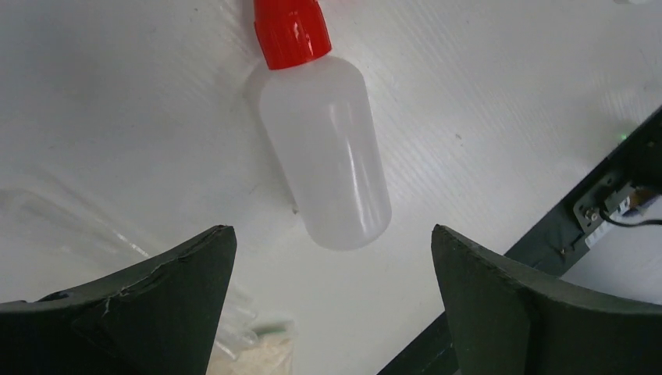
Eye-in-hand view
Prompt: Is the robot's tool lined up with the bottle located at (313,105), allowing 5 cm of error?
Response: Yes.

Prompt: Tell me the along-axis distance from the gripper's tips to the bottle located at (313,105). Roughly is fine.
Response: 6 cm.

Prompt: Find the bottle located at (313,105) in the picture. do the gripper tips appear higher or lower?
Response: Lower.

